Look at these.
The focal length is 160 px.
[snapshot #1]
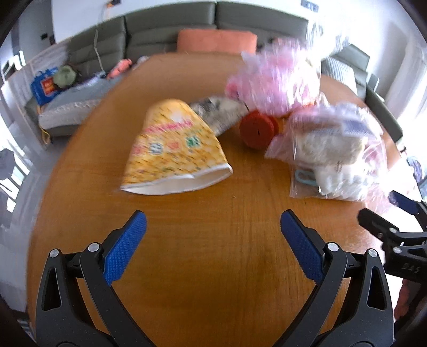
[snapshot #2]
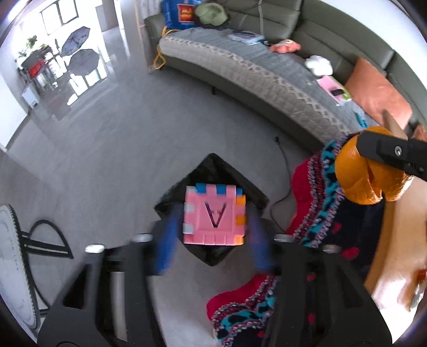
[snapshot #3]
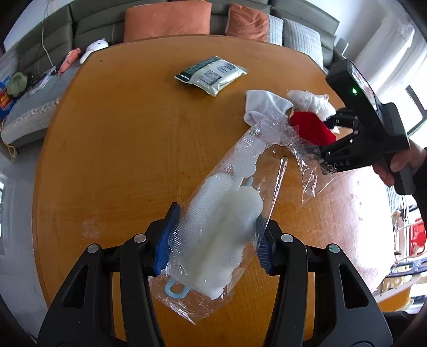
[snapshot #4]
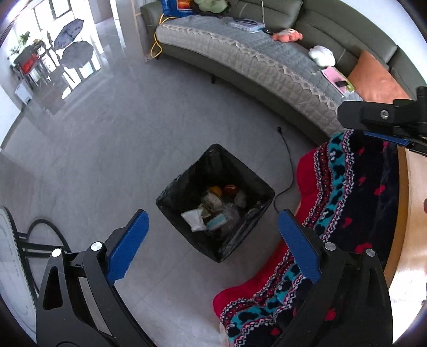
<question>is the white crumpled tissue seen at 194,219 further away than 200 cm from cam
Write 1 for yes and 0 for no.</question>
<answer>0</answer>
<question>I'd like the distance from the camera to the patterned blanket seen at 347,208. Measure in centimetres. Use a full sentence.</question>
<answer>The depth of the patterned blanket seen at 347,208 is 34.9 cm.</answer>
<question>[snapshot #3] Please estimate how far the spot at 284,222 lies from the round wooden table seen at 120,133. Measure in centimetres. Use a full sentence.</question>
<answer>Between the spot at 284,222 and the round wooden table seen at 120,133, the distance is 25.0 cm.</answer>
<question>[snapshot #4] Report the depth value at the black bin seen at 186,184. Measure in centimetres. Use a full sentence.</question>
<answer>The z-distance from the camera to the black bin seen at 186,184 is 61.0 cm.</answer>
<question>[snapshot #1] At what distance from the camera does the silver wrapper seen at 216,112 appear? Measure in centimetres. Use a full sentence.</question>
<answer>The z-distance from the camera to the silver wrapper seen at 216,112 is 19.0 cm.</answer>
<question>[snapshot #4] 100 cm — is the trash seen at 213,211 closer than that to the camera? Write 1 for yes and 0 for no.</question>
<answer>1</answer>
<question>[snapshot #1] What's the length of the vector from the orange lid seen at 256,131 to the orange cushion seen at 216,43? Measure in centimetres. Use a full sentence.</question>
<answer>The segment joining the orange lid seen at 256,131 and the orange cushion seen at 216,43 has a length of 104.5 cm.</answer>
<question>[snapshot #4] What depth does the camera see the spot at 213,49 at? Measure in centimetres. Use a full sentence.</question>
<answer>The photo places the spot at 213,49 at a depth of 73.5 cm.</answer>
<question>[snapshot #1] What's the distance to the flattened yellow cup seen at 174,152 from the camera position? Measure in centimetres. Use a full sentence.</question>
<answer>The flattened yellow cup seen at 174,152 has a depth from the camera of 15.4 cm.</answer>
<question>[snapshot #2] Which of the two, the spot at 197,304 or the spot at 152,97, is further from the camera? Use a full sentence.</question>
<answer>Checking the spot at 197,304 against the spot at 152,97, the farther from the camera turns out to be the spot at 152,97.</answer>
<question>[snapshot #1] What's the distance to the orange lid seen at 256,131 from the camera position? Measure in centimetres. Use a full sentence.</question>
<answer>The camera depth at the orange lid seen at 256,131 is 17.2 cm.</answer>
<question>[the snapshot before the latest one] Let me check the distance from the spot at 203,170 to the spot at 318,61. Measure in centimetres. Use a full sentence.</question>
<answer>Between the spot at 203,170 and the spot at 318,61, the distance is 137.8 cm.</answer>
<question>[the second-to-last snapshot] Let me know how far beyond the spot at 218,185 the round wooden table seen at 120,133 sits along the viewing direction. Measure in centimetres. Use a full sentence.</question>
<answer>Measured from the camera, the round wooden table seen at 120,133 sits behind the spot at 218,185 by 9.0 cm.</answer>
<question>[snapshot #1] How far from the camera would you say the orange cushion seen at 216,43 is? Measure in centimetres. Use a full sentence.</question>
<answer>The estimated depth of the orange cushion seen at 216,43 from the camera is 84.8 cm.</answer>
